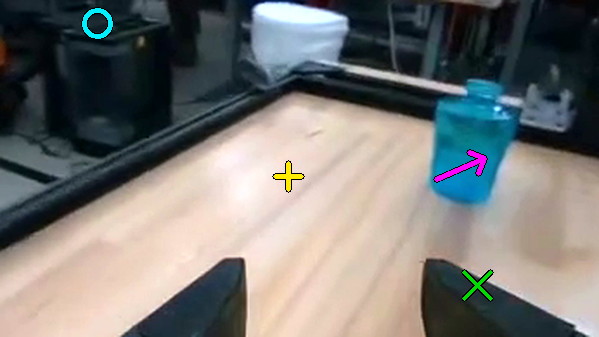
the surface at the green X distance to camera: 9.2 cm
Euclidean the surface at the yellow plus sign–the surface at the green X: 41.6 cm
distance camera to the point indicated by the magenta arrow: 47.2 cm
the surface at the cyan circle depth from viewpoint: 235.8 cm
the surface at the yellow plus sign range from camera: 50.6 cm
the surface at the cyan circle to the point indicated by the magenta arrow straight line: 221.8 cm
